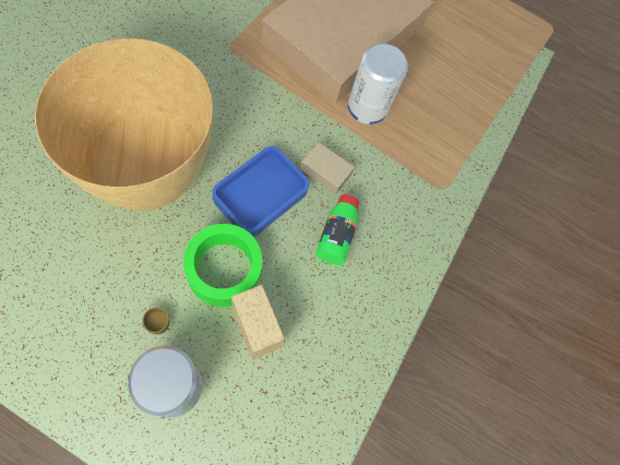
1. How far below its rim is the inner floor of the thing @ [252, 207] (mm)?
Approx. 20 mm
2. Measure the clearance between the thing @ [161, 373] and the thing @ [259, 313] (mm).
Approx. 68 mm
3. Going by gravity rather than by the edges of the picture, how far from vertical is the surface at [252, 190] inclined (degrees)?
Approx. 90°
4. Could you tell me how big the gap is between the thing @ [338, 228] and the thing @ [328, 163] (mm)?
Approx. 12 mm
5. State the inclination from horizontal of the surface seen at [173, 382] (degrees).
Approx. 0°
